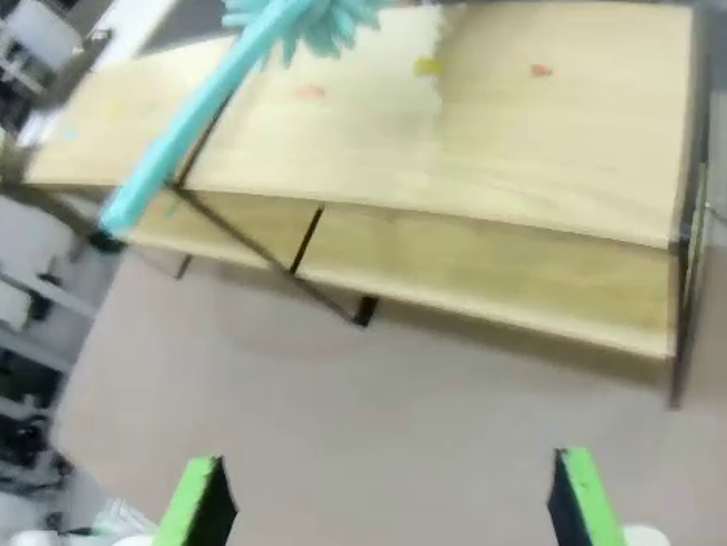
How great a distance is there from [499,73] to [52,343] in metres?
2.868

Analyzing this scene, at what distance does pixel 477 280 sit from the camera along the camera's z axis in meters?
0.513

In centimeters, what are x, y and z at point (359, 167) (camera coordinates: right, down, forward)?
(-0.3, -7.4, 38.5)

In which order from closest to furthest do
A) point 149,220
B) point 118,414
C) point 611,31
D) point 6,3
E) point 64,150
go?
point 611,31
point 64,150
point 149,220
point 118,414
point 6,3

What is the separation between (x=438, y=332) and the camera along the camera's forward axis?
68.4 centimetres

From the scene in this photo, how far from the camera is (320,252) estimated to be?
0.614m

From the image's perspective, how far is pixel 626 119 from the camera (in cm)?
30.3

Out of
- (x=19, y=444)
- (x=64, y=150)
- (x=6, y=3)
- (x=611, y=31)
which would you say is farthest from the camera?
(x=6, y=3)

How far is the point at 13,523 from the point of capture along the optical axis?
6.649 feet

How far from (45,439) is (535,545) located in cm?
234.7

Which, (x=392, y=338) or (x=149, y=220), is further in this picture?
(x=149, y=220)

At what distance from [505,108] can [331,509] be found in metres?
0.514

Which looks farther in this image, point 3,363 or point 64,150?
point 3,363

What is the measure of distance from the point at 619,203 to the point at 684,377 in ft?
1.116

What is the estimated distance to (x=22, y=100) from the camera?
3.941 m

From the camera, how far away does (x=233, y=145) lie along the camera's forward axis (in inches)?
18.39

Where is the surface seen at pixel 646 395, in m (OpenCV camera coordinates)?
(0.301, 0.125, 0.531)

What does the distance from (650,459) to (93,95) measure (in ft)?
2.694

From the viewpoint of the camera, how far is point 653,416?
51.8 cm

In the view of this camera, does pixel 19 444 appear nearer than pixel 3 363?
Yes

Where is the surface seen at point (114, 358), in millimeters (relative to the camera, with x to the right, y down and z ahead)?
(-467, 153, 969)

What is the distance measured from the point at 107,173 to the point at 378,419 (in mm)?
428

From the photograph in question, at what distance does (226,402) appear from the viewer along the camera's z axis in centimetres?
79.6
